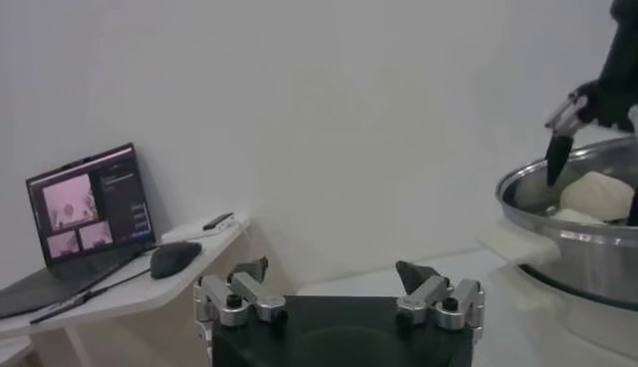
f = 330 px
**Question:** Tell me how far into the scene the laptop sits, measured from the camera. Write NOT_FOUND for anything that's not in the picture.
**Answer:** 823 millimetres

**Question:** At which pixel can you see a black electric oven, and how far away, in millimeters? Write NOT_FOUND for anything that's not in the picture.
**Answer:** NOT_FOUND

